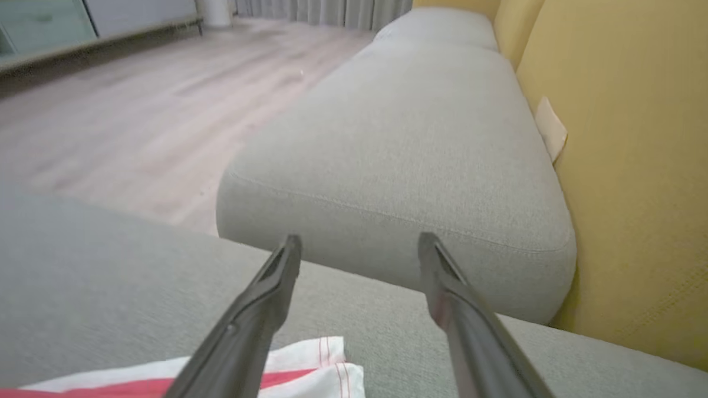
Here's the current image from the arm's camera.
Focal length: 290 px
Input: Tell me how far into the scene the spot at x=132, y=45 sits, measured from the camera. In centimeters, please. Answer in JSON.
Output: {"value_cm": 225.9}
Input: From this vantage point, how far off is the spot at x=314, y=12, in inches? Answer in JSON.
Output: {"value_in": 128.7}
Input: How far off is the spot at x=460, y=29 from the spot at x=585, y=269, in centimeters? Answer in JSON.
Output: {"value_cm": 142.9}
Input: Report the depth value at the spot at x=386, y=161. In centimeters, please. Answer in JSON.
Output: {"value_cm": 45.0}
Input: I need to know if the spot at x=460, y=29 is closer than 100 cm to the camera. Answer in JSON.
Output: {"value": false}
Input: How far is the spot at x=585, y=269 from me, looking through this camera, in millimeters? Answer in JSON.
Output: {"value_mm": 393}
